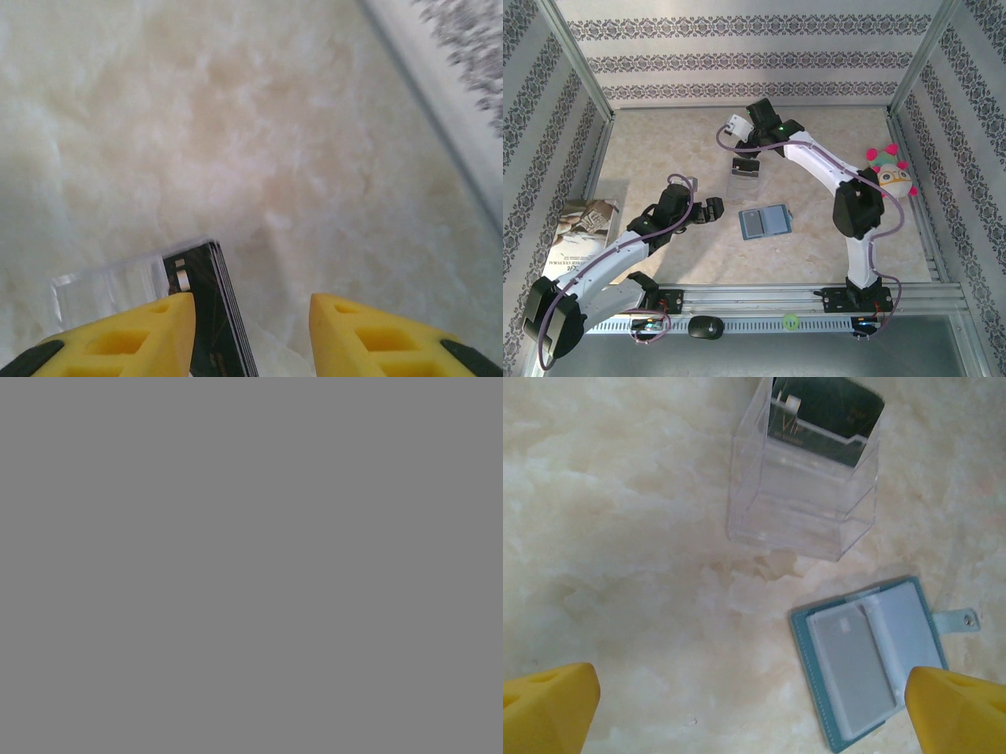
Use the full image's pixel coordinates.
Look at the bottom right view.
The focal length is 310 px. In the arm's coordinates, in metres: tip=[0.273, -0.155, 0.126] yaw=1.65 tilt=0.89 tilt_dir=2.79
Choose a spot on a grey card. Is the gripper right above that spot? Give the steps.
Grey card: at (853, 671)
Where the gripper would land: (666, 676)
Error right in the image: about 0.140 m
Error up in the image: about 0.005 m
Image right, in the arm's axes = (cos(yaw), sin(yaw)) = (cos(1.65), sin(1.65)) = (-0.079, 0.997)
Image up, in the arm's axes = (-sin(yaw), cos(yaw)) = (-0.997, -0.079)
Move = error right * image right + error up * image up = 0.140 * (-0.079, 0.997) + 0.005 * (-0.997, -0.079) = (-0.016, 0.139) m
Target = tip + move = (0.273, -0.155) + (-0.016, 0.139) = (0.257, -0.016) m
Distance to move = sqrt((-0.016)^2 + 0.139^2) = 0.140 m
Lined up (within 0.02 m)? 0.140 >= 0.02, so no
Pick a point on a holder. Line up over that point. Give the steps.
Holder: at (872, 660)
Where the gripper would land: (666, 676)
Error right in the image: about 0.162 m
Error up in the image: about 0.013 m
Image right, in the arm's axes = (cos(yaw), sin(yaw)) = (cos(1.65), sin(1.65)) = (-0.079, 0.997)
Image up, in the arm's axes = (-sin(yaw), cos(yaw)) = (-0.997, -0.079)
Move = error right * image right + error up * image up = 0.162 * (-0.079, 0.997) + 0.013 * (-0.997, -0.079) = (-0.026, 0.160) m
Target = tip + move = (0.273, -0.155) + (-0.026, 0.160) = (0.247, 0.005) m
Distance to move = sqrt((-0.026)^2 + 0.160^2) = 0.162 m
Lined up before the move (within 0.02 m)? 0.162 >= 0.02, so no
